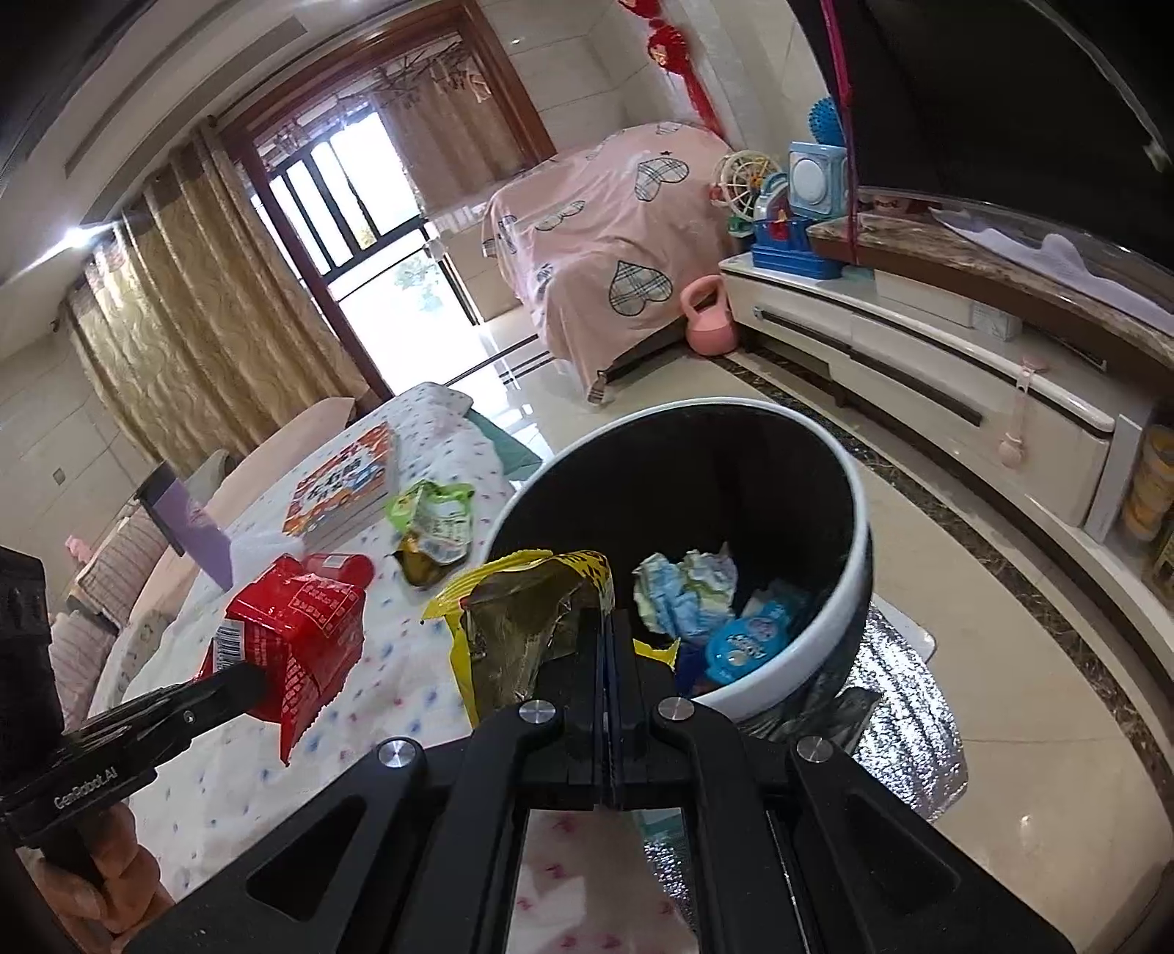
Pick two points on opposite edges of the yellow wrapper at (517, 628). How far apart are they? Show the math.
Physical size ≈ 4.8 cm
Endpoints: (450, 659), (612, 585)
Size in the image = √((612 - 450)² + (659 - 585)²) = 178 px
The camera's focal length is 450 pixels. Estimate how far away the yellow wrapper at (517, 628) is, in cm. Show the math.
Depth = focal length · physical size / size in the image = 450 · 4.8 / 178 = 12.1 cm
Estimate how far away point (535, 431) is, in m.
1.546
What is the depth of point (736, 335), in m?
1.335
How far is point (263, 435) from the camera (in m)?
1.984
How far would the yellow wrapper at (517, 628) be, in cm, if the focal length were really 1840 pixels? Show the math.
Depth = focal length · physical size / size in the image = 1840 · 4.8 / 178 = 49.6 cm
